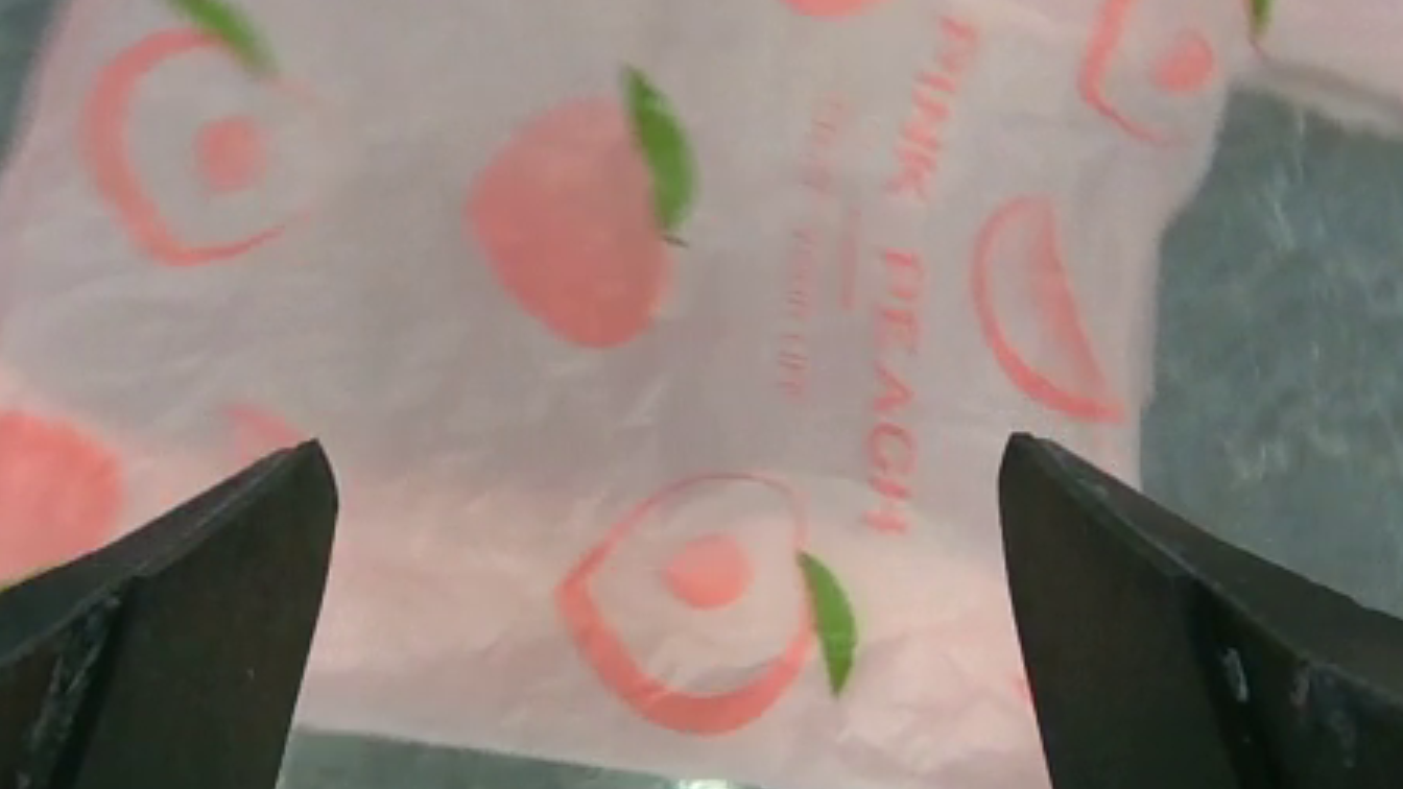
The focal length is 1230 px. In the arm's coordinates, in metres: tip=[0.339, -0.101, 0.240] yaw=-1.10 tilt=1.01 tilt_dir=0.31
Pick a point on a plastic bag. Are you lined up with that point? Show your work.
Plastic bag: at (631, 136)
Spot straight below the gripper: (492, 465)
Offset right in the image ≈ 0.038 m
Offset up in the image ≈ 0.095 m
Image right, in the arm's axes = (cos(yaw), sin(yaw)) = (cos(-1.10), sin(-1.10)) = (0.454, -0.891)
Image up, in the arm's axes = (-sin(yaw), cos(yaw)) = (0.891, 0.454)
Move = offset right · image right + offset up · image up = 0.038 · (0.454, -0.891) + 0.095 · (0.891, 0.454) = (0.102, 0.009) m
Target = tip + move = (0.339, -0.101) + (0.102, 0.009) = (0.441, -0.092) m
Length of the move = √(0.102² + 0.009²) = 0.102 m
Lined up (within 0.02 m)? 0.102 ≥ 0.02, so no
